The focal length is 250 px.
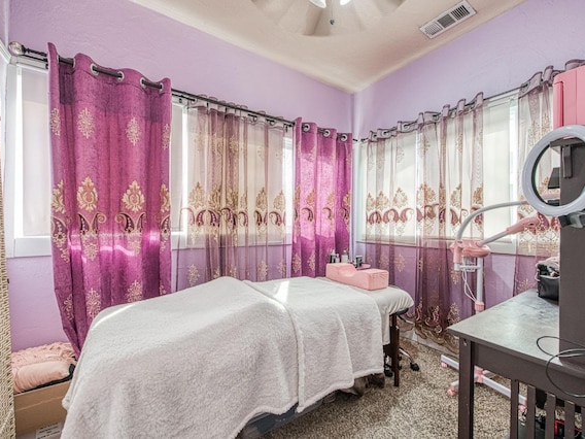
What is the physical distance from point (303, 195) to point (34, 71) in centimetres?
208

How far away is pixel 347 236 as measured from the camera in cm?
288

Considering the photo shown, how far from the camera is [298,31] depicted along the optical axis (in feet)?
4.39

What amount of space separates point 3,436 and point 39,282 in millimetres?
922

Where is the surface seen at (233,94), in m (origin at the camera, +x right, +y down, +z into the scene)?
(-0.54, -1.14, 2.33)

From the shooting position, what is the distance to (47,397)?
1.30 meters

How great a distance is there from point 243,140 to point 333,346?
5.70ft

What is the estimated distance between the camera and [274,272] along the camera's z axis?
8.18 ft

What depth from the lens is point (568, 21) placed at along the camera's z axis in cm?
166

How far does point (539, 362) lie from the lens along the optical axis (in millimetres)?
734

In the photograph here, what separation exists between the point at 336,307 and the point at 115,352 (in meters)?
1.01

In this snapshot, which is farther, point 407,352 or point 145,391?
point 407,352

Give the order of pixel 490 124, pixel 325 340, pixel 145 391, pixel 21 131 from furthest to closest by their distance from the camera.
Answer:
pixel 490 124
pixel 21 131
pixel 325 340
pixel 145 391

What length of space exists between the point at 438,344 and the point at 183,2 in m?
3.48

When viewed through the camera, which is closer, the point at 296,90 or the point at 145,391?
the point at 145,391

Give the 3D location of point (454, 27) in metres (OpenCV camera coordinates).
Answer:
(1.35, -1.60, 2.09)

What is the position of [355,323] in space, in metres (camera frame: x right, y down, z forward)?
(0.37, 0.60, 1.46)

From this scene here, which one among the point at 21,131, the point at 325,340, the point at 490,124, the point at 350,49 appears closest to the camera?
the point at 325,340

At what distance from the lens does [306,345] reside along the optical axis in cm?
124

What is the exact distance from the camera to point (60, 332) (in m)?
1.69

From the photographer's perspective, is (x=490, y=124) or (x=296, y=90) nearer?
(x=490, y=124)

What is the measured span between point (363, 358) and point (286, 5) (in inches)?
74.3

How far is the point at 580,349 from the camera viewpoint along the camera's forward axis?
69cm
